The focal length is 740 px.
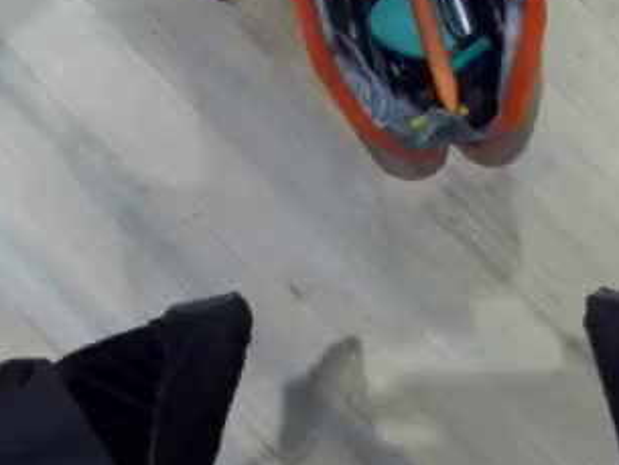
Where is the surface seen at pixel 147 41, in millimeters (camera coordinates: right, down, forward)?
(-82, -98, 403)

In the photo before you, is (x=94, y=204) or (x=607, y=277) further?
(x=94, y=204)

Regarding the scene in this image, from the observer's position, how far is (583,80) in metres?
0.366

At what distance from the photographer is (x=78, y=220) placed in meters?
0.395

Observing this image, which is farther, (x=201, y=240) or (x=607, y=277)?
(x=201, y=240)

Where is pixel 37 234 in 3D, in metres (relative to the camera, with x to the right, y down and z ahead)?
(-0.135, 0.002, 0.397)

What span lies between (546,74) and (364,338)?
16.3cm

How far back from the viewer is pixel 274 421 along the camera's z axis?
36.6 centimetres

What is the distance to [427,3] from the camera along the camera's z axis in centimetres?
34.5

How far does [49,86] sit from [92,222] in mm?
75

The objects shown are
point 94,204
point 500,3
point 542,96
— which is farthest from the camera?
point 94,204

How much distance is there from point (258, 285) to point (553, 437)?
0.163 meters

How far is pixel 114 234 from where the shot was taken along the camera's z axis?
0.391 m

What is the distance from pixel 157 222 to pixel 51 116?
0.079m

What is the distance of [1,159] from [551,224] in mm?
281

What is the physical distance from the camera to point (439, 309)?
0.361 metres

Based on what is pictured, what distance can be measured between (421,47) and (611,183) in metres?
0.116

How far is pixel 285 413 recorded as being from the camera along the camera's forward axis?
0.366 metres

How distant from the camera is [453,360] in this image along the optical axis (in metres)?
0.356

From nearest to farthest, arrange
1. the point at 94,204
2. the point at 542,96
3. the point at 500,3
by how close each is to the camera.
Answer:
the point at 500,3, the point at 542,96, the point at 94,204

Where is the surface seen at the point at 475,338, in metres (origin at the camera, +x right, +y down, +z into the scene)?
(0.082, 0.052, 0.356)

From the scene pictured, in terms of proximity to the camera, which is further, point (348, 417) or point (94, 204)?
point (94, 204)

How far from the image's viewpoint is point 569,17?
0.371 m
